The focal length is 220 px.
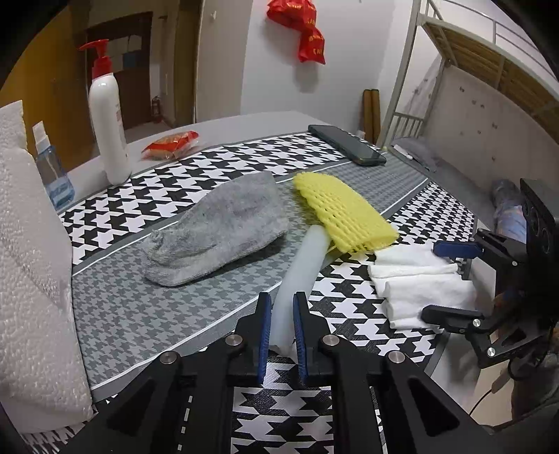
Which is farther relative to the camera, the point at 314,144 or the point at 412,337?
the point at 314,144

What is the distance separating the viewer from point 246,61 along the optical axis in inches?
35.24

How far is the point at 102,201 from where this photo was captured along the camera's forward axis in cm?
19.1

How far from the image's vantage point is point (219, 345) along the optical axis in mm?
75

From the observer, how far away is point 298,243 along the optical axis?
182 mm

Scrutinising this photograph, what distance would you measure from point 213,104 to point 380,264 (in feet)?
5.600

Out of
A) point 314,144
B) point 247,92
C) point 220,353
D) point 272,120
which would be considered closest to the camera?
point 220,353

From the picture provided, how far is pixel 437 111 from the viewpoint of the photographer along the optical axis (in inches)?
52.95

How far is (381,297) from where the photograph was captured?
0.154 metres

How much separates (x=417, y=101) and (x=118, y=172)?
2389 millimetres

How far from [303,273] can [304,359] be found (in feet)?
0.239

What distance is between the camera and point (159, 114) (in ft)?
8.303

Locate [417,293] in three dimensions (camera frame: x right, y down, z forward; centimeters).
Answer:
(10.6, 4.0, 14.0)

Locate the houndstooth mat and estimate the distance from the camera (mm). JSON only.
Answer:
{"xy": [140, 314], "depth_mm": 119}

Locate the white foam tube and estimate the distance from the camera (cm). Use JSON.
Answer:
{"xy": [300, 275], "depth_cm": 14.0}

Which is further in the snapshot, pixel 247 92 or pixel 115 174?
pixel 247 92

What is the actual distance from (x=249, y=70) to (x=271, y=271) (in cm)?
131.1

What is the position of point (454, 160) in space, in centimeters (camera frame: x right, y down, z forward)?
(164.8, -78.8, 144.4)

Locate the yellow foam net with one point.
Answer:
[344, 213]

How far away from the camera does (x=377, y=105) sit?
5.754 ft
